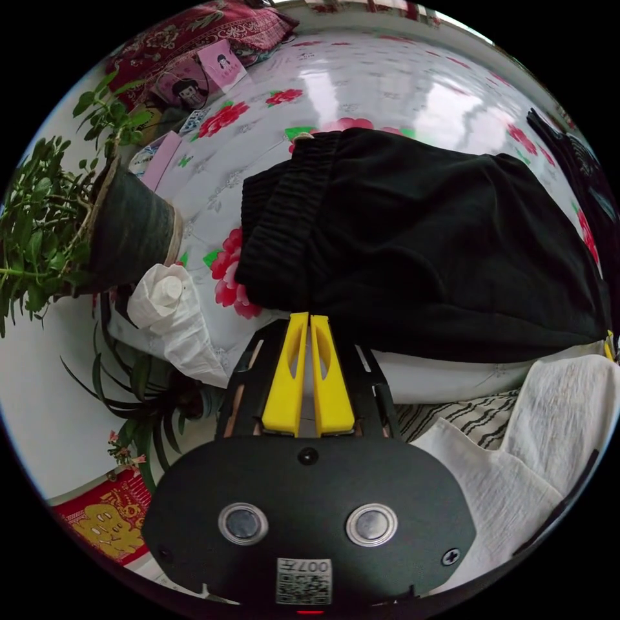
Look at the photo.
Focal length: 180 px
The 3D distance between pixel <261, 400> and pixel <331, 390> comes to three centimetres.
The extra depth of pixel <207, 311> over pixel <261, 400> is fourteen centimetres.
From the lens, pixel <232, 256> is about twenty centimetres away.
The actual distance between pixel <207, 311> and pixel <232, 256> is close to seven centimetres.
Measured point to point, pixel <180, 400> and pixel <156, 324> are forty-four centimetres apart.
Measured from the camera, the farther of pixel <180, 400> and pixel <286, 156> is pixel <180, 400>.
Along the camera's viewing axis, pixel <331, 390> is seven centimetres out.
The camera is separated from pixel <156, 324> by twenty-one centimetres.
